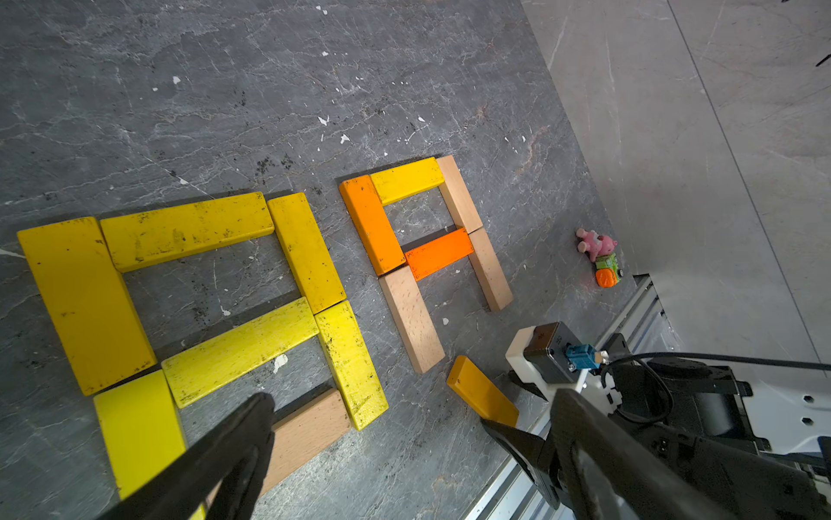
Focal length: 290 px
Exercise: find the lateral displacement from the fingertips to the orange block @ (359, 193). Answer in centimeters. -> Left by 5.1 cm.
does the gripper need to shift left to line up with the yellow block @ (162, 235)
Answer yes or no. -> Yes.
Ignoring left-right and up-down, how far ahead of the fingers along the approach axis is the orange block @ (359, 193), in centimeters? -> 19.9 cm.
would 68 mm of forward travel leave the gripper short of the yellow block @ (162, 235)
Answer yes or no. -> Yes.
